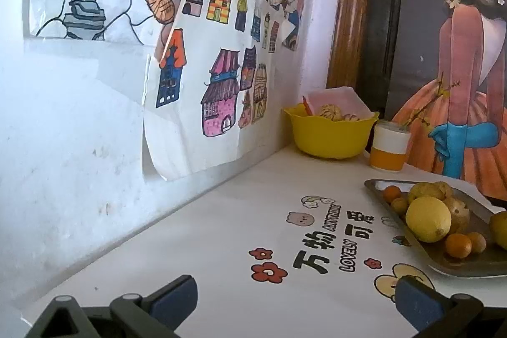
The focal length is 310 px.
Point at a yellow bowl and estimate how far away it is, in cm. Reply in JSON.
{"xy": [318, 136], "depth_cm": 62.5}
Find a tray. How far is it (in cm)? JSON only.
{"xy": [494, 263], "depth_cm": 31.4}
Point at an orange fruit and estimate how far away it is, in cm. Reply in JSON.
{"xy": [457, 244], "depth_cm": 31.7}
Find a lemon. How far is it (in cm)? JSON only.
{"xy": [429, 217], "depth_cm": 33.6}
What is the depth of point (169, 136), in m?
0.29
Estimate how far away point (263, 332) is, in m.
0.19
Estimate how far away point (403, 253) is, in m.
0.32
